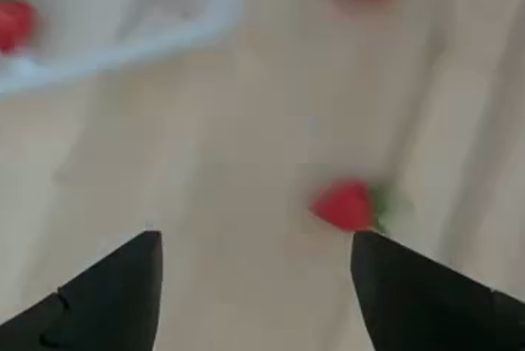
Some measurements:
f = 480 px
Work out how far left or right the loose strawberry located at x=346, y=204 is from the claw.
6.6 centimetres to the right

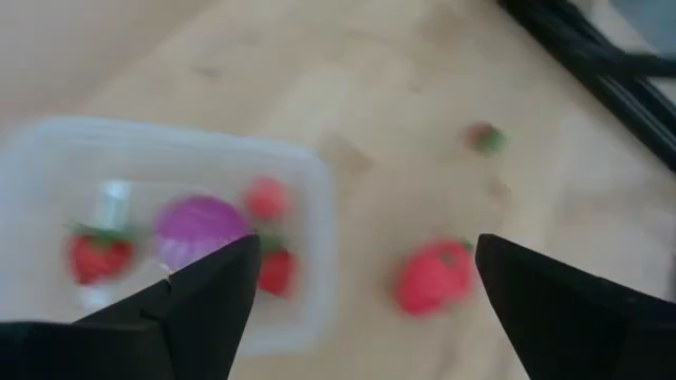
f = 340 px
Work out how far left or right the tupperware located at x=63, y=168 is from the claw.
19.1 centimetres to the left

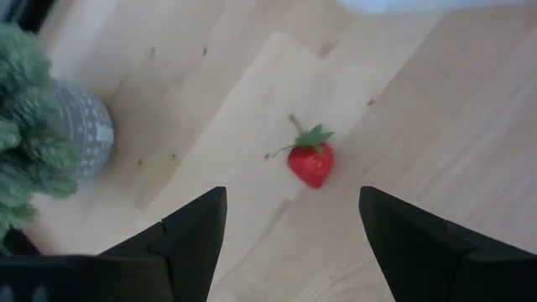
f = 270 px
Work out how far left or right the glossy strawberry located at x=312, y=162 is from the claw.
1.7 centimetres to the right

